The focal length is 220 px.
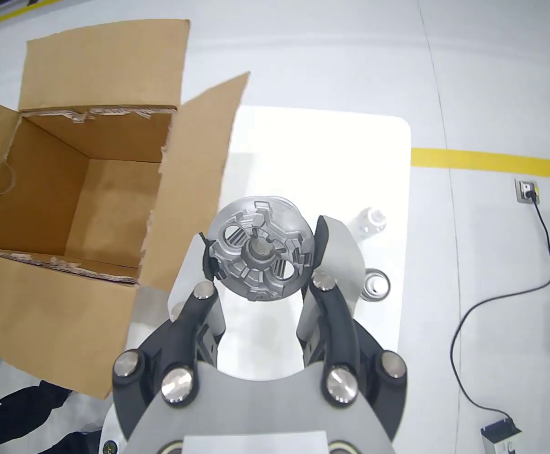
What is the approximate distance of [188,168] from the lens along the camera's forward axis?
0.771 feet

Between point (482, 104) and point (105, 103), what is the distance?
1.589m

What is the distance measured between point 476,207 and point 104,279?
125.4 centimetres

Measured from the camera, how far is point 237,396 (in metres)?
0.056

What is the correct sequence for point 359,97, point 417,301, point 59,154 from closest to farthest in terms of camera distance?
1. point 59,154
2. point 417,301
3. point 359,97

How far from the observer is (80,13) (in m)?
1.502

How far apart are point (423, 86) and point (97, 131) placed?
4.732ft

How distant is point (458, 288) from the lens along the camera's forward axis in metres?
0.857

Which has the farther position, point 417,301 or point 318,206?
point 417,301

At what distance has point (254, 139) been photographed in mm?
444

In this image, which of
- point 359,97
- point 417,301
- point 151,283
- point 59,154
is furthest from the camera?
point 359,97

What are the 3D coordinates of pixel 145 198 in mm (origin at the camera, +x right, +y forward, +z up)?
(-260, 431, 53)

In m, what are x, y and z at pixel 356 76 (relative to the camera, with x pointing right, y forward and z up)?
(0.436, 1.166, 0.809)

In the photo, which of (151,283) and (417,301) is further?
(417,301)

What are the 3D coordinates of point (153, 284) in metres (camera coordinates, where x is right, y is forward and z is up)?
(-0.131, 0.233, -0.063)

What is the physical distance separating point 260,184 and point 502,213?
3.634 ft

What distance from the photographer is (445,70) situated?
3.720 feet

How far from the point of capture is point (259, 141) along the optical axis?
17.40 inches

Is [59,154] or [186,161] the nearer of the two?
[186,161]

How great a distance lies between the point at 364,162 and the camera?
0.417 metres

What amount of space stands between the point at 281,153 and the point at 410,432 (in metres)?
1.052

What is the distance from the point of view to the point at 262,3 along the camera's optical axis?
1355 millimetres

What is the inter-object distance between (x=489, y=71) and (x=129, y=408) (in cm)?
185.4
